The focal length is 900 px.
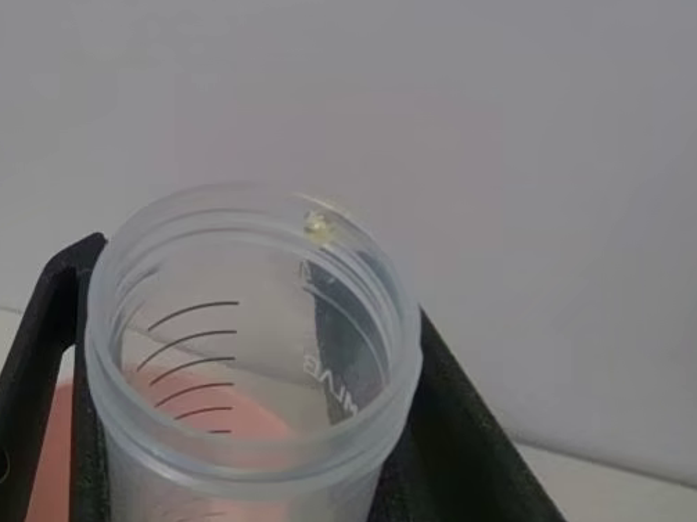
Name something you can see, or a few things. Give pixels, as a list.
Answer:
- empty clear test tube [233,474]

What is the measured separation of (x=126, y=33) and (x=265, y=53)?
48mm

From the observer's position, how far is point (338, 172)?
32.1cm

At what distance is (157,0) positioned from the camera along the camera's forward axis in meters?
0.284

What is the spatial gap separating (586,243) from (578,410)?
0.092m

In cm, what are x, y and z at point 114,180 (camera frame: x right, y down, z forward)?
(-9.2, -3.2, 34.3)

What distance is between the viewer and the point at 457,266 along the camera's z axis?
1.122 ft

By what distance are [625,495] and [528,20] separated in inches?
8.33

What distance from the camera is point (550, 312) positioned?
1.151 feet

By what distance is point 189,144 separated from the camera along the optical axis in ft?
1.064

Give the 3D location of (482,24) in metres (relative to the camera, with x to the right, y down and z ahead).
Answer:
(0.036, -0.067, 0.274)

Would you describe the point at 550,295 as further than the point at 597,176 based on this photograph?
Yes

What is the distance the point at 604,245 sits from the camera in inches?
12.76

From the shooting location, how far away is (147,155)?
1.086ft

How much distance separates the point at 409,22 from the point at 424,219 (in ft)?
0.255

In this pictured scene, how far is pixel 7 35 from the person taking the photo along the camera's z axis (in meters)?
0.301
